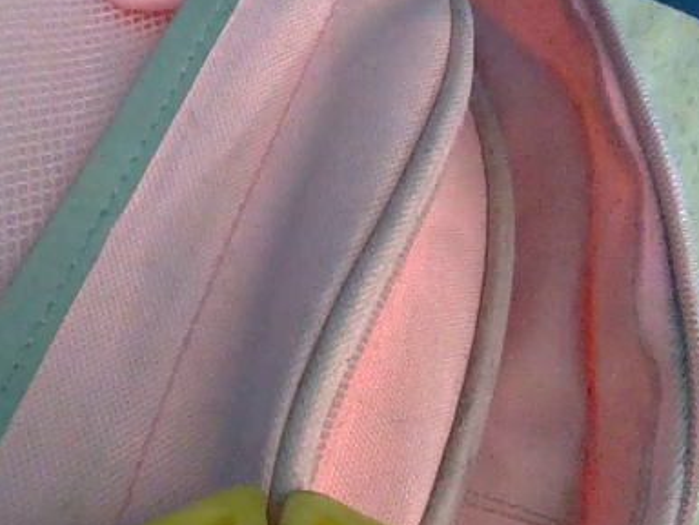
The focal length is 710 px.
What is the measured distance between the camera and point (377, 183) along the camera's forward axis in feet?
0.359

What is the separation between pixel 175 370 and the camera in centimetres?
10.7

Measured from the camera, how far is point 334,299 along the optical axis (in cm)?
10.1

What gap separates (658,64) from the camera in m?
0.386

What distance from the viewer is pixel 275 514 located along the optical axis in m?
0.084

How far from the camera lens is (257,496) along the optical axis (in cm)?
8.5

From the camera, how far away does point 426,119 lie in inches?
4.59

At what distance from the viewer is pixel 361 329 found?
0.100 m

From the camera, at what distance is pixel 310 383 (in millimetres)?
95
